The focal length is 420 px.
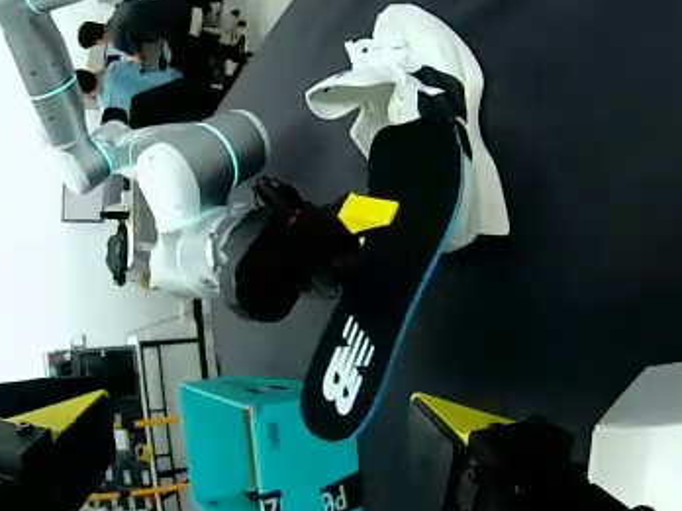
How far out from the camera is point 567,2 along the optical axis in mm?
285

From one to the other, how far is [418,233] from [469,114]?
0.576 ft

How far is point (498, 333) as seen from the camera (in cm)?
38.1

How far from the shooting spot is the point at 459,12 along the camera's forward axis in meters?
0.388

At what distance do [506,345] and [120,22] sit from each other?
9.879 feet

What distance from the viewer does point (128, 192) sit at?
2.650 metres

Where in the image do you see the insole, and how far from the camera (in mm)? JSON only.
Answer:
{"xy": [381, 284], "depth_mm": 257}

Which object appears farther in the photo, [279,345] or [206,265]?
[279,345]

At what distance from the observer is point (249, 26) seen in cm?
266.1

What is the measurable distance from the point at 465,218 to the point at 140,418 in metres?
2.779

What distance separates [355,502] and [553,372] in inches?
14.21

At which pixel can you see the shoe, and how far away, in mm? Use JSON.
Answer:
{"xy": [422, 87], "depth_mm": 353}

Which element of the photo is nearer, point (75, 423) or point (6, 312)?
point (75, 423)

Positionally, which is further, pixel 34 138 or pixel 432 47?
pixel 34 138

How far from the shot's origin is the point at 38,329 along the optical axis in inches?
98.19

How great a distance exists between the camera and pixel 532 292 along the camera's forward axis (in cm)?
35.2

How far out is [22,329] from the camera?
2418 millimetres

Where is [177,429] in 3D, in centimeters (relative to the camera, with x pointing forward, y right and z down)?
(301.1, -129.3, 146.3)

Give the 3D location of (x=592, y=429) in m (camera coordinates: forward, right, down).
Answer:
(0.288, 0.226, 0.147)
